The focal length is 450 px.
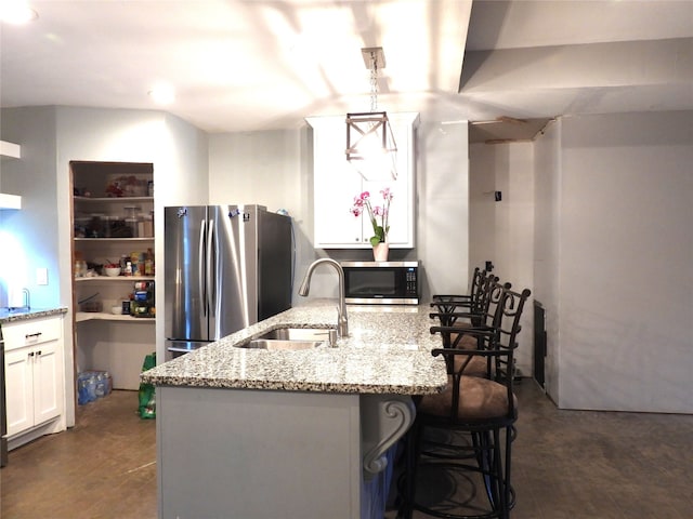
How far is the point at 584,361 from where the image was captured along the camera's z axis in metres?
3.71

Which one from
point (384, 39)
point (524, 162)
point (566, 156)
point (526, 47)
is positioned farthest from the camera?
point (524, 162)

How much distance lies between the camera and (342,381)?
1358mm

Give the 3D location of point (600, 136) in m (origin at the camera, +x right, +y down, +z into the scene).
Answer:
(2.04, -0.99, 3.65)

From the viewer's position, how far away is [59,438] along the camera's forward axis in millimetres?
3227

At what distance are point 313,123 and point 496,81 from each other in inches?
57.1

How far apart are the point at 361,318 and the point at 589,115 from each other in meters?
2.59

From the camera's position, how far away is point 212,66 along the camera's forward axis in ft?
8.99

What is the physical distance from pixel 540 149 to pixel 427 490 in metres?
3.20

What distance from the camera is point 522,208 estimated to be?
4.52 metres

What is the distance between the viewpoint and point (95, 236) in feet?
13.9

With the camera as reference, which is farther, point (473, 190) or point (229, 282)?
point (473, 190)

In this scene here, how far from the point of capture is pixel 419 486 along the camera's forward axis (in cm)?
249

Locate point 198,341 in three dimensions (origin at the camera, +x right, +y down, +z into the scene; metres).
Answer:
(-1.10, 0.61, 3.38)

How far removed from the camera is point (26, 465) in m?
2.81

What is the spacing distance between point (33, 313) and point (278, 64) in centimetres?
233

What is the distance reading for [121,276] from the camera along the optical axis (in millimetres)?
4168

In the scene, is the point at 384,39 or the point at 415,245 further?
the point at 415,245

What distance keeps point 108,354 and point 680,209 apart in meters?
5.06

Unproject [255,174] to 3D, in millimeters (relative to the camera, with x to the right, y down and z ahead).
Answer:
(-852, -791, 4230)

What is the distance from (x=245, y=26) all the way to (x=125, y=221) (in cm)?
269

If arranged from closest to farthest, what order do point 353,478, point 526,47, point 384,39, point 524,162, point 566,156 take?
point 353,478 < point 384,39 < point 526,47 < point 566,156 < point 524,162

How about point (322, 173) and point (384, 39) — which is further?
point (322, 173)
